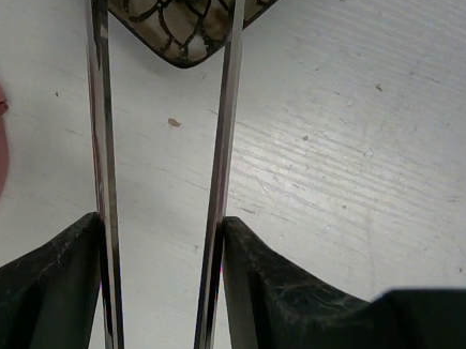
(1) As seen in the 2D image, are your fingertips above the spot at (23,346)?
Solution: yes
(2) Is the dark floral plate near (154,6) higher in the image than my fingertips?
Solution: yes
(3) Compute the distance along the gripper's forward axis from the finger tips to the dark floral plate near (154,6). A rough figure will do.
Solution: 10 cm
